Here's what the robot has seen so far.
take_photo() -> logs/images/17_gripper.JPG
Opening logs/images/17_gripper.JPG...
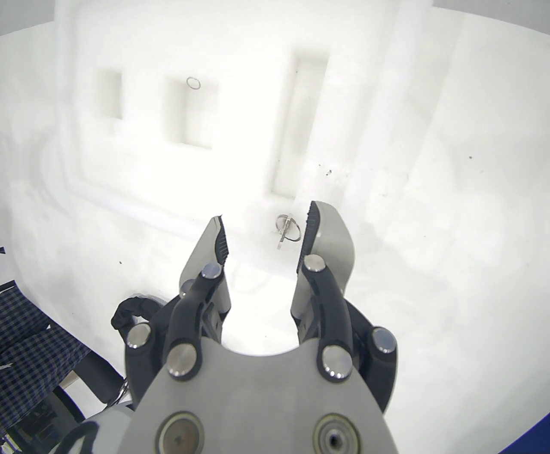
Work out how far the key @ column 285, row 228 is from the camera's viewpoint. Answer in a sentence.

In camera coordinates, the key @ column 285, row 228 has a depth of 147 millimeters.

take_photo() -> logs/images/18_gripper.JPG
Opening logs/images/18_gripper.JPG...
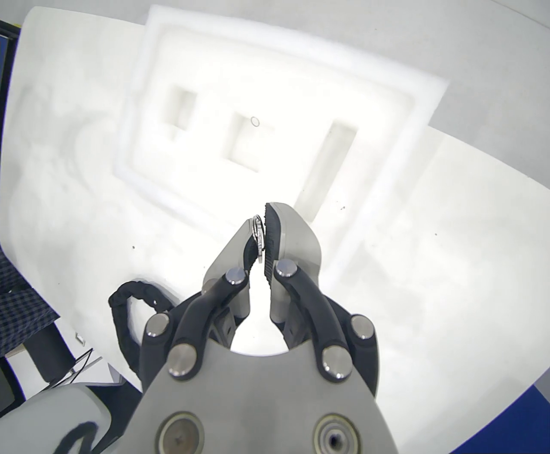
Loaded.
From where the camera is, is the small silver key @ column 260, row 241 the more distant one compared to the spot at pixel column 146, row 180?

No.

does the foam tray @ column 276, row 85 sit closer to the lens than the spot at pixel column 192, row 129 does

Yes.

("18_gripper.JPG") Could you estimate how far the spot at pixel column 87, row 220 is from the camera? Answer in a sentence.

The spot at pixel column 87, row 220 is at a depth of 353 millimeters.

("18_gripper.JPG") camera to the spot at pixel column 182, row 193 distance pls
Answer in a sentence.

The distance from the camera to the spot at pixel column 182, row 193 is 235 millimeters.

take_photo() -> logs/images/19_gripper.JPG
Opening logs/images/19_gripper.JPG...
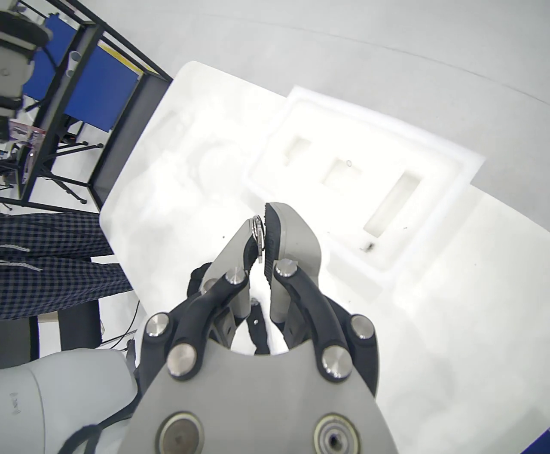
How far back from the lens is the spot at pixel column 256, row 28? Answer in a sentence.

The estimated depth of the spot at pixel column 256, row 28 from the camera is 1401 millimeters.

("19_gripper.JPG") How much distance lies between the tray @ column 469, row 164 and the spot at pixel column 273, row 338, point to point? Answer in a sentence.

The segment joining the tray @ column 469, row 164 and the spot at pixel column 273, row 338 has a length of 383 millimeters.

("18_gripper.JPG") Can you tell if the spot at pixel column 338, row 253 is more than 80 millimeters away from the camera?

Yes.

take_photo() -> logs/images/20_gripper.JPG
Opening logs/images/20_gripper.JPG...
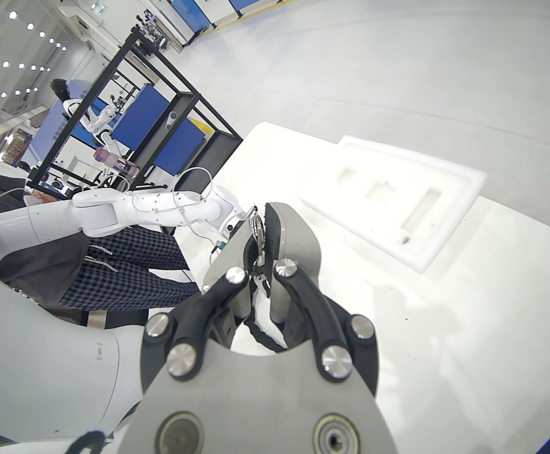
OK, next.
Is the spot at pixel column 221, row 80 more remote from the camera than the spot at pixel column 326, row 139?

Yes.

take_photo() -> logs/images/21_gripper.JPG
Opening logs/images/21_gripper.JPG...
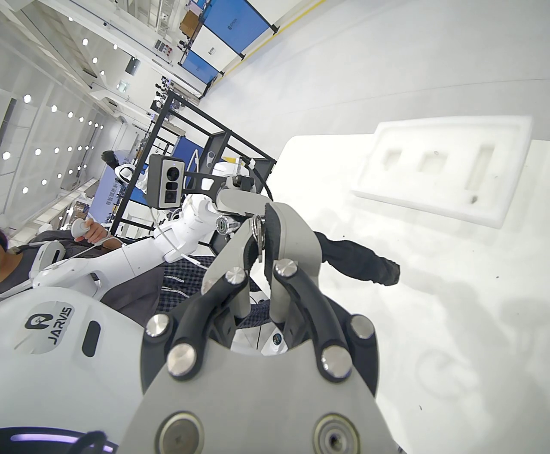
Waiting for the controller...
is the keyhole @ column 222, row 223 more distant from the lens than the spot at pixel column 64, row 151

No.

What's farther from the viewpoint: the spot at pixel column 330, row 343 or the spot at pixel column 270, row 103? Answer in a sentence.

When the spot at pixel column 330, row 343 and the spot at pixel column 270, row 103 are compared by camera distance, the farther is the spot at pixel column 270, row 103.

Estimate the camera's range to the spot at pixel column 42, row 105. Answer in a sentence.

The spot at pixel column 42, row 105 appears at a camera distance of 4187 millimeters.

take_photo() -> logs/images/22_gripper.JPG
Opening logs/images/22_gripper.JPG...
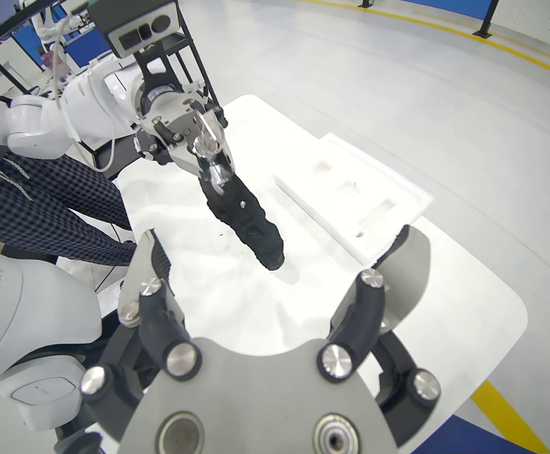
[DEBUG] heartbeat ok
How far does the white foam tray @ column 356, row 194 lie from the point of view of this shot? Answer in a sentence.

The photo places the white foam tray @ column 356, row 194 at a depth of 464 millimeters.

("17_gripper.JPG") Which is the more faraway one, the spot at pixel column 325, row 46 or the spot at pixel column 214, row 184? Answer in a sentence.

Between the spot at pixel column 325, row 46 and the spot at pixel column 214, row 184, the more distant from the lens is the spot at pixel column 214, row 184.

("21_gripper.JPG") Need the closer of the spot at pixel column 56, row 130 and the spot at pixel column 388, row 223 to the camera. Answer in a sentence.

Between the spot at pixel column 388, row 223 and the spot at pixel column 56, row 130, the nearer to the camera turns out to be the spot at pixel column 388, row 223.

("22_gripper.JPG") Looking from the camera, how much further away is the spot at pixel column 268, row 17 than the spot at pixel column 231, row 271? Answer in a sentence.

The distance from the camera to the spot at pixel column 268, row 17 minus the distance to the spot at pixel column 231, row 271 comes out to 2504 millimeters.

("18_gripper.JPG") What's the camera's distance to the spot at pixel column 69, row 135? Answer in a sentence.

The distance between the camera and the spot at pixel column 69, row 135 comes out to 337 millimeters.

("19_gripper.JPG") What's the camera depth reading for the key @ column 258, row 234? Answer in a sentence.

Relative to the camera, the key @ column 258, row 234 sits at a depth of 109 millimeters.

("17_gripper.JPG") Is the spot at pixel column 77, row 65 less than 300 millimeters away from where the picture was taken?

Yes.

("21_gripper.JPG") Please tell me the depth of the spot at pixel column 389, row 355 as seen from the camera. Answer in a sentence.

The distance between the camera and the spot at pixel column 389, row 355 comes out to 384 millimeters.

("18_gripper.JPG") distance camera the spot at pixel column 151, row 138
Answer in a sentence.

The spot at pixel column 151, row 138 is at a depth of 241 millimeters.

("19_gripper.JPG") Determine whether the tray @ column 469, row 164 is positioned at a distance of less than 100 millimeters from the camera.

No.

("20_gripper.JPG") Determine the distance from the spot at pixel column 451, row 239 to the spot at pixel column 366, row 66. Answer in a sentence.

A string stretched from the spot at pixel column 451, row 239 to the spot at pixel column 366, row 66 would measure 1779 millimeters.

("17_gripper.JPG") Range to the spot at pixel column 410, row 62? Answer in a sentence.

The depth of the spot at pixel column 410, row 62 is 103 millimeters.

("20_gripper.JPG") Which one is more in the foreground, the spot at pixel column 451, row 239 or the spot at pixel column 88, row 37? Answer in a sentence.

From the camera's viewpoint, the closer of the spot at pixel column 451, row 239 and the spot at pixel column 88, row 37 is the spot at pixel column 451, row 239.

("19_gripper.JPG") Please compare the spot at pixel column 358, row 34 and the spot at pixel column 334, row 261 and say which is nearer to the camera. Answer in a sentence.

Between the spot at pixel column 358, row 34 and the spot at pixel column 334, row 261, the lens is nearest to the spot at pixel column 334, row 261.

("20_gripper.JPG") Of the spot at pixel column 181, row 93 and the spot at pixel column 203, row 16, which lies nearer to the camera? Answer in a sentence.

When the spot at pixel column 181, row 93 and the spot at pixel column 203, row 16 are compared by distance to the camera, the closer is the spot at pixel column 181, row 93.

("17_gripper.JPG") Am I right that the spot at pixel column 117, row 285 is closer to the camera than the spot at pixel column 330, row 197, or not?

No.

